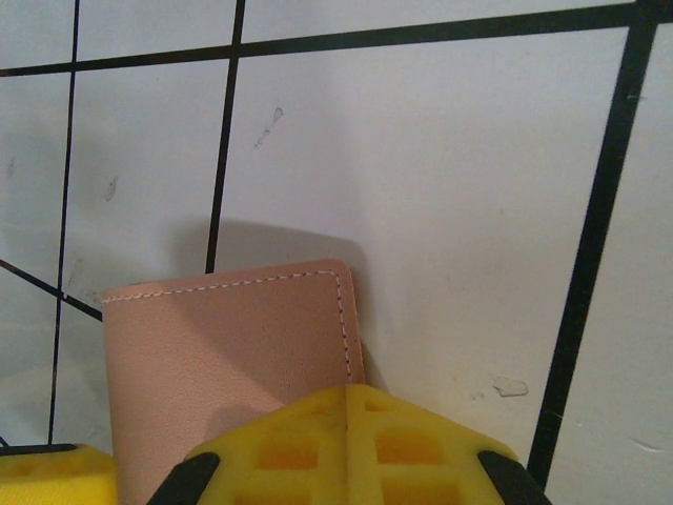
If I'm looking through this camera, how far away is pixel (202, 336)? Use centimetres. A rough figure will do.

10 cm

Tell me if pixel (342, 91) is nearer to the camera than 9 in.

yes

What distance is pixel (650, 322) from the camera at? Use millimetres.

70 mm

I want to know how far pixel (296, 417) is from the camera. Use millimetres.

76 mm

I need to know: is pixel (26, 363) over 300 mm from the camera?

no

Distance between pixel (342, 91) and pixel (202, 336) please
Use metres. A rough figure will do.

0.07 m

